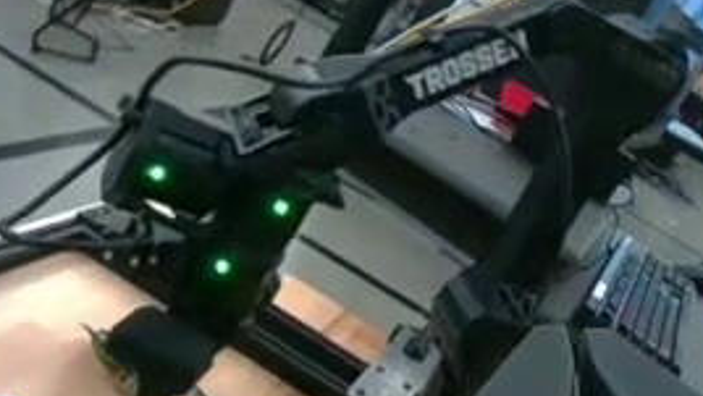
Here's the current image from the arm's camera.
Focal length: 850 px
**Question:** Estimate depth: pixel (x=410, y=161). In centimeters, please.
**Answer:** About 107.0 cm.

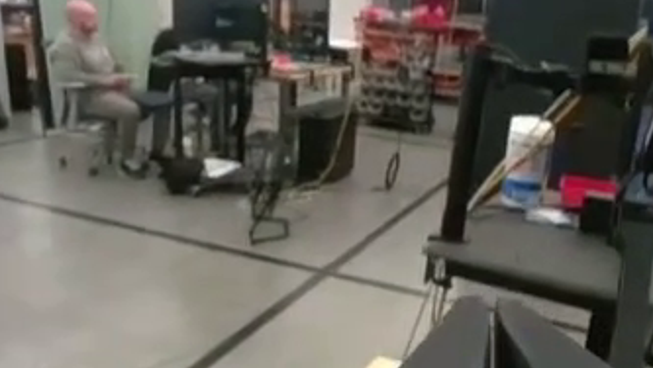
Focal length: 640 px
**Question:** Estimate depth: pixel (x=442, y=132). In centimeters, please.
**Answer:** About 572.5 cm.

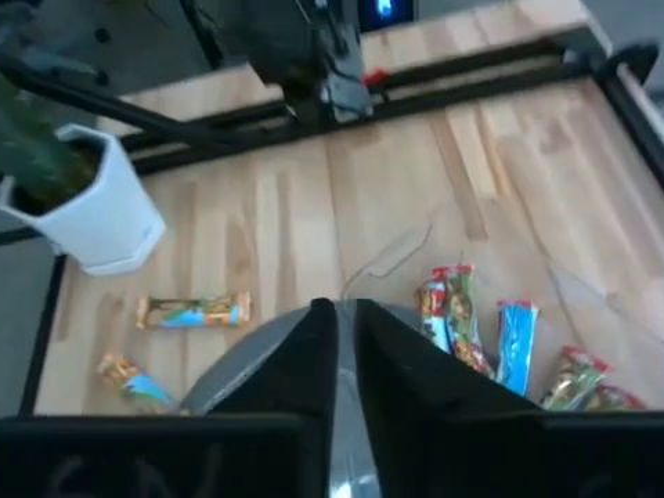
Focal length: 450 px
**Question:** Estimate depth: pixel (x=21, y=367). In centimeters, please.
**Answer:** About 151.5 cm.

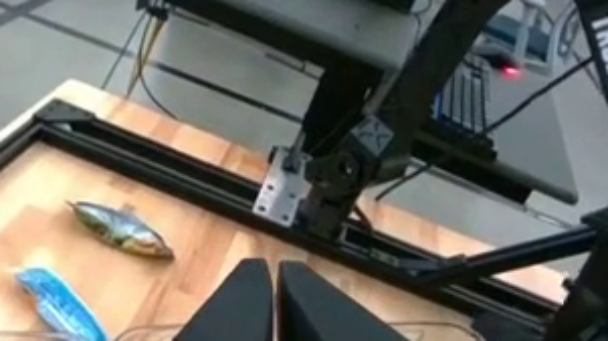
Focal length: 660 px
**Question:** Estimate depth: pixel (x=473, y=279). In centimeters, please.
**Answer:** About 78.9 cm.

